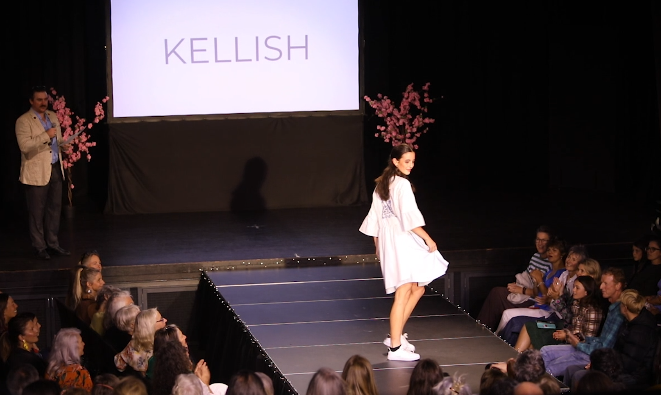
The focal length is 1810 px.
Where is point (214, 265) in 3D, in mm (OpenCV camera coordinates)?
(-854, 503, 13367)

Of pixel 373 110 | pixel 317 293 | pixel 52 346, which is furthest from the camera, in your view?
pixel 373 110

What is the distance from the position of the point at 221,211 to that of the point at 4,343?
835 centimetres

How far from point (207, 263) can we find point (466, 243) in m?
2.08

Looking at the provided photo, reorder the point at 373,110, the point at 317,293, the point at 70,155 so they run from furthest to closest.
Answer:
the point at 373,110
the point at 70,155
the point at 317,293

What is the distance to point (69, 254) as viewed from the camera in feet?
44.6

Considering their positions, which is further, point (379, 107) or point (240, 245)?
point (379, 107)

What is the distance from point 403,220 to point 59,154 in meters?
4.58

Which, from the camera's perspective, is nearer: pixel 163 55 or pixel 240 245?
pixel 240 245

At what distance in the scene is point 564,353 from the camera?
33.2 ft

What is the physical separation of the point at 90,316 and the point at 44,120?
2.59 metres

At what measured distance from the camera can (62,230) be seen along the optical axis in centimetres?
1566

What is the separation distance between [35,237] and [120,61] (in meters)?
4.02

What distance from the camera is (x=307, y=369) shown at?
31.0ft

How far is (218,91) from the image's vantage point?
17.3m

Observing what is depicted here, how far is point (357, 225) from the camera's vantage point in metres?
16.0

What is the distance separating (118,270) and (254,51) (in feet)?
15.8

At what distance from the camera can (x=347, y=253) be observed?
1379 centimetres

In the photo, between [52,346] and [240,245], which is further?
[240,245]

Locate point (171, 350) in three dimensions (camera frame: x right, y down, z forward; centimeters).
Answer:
(-72, 69, 818)

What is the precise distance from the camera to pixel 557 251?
1197cm

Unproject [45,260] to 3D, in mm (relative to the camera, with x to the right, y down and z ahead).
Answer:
(-2080, 458, 13234)

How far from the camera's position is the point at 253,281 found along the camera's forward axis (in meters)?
13.0
